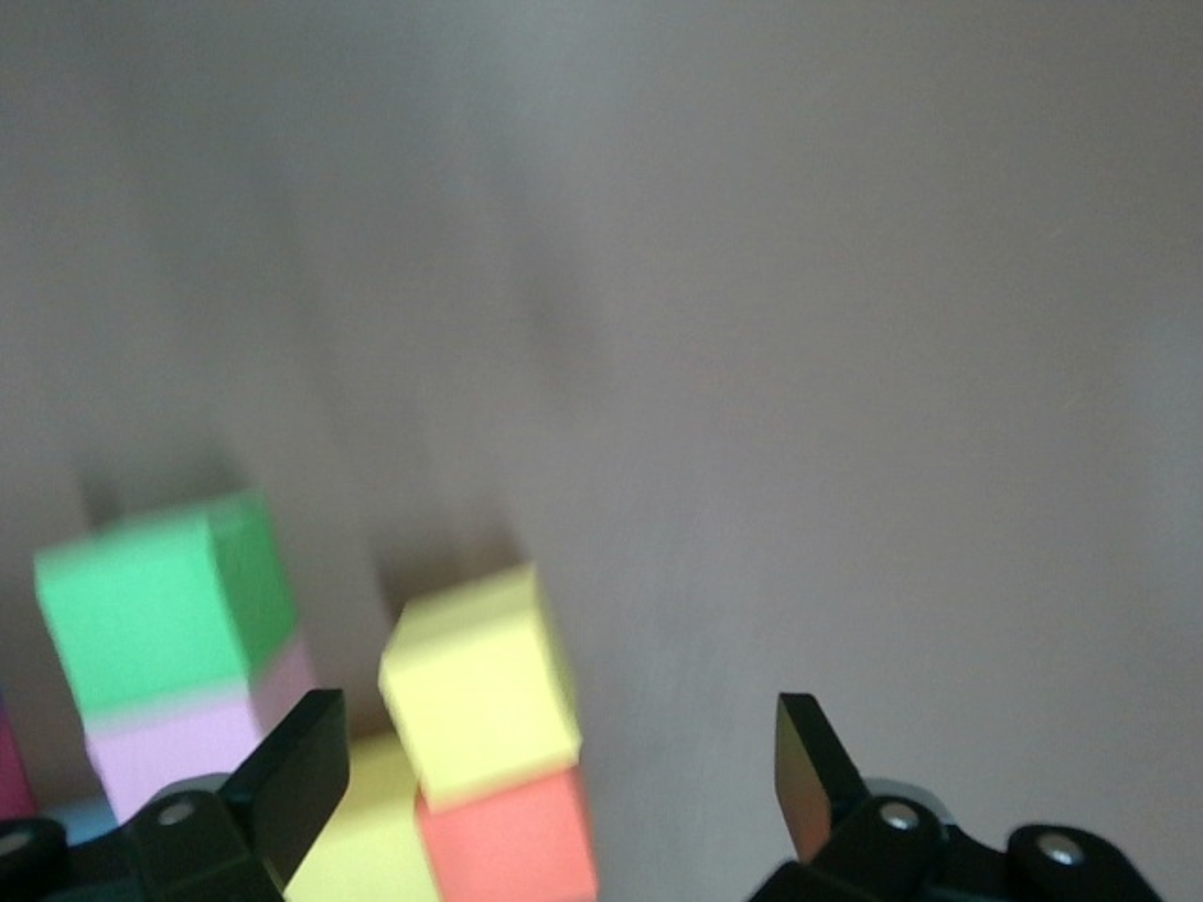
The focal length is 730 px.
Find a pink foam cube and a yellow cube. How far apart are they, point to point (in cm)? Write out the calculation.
Pink foam cube: at (515, 844), depth ≈ 28.4 cm
Yellow cube: at (474, 668), depth ≈ 26.3 cm
Gap across the image ≈ 7.7 cm
Depth gap = 28.4 − 26.3 = 2.1 cm
Straight-line distance = √(gap across the image² + depth gap²) = √(7.7² + 2.1²) = 8.0 cm
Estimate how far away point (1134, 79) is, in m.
0.331
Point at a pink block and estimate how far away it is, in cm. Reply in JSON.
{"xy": [156, 746], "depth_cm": 26.5}
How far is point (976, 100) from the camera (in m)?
0.326
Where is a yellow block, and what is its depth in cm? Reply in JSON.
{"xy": [369, 854], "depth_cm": 28.0}
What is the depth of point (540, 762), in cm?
27.2
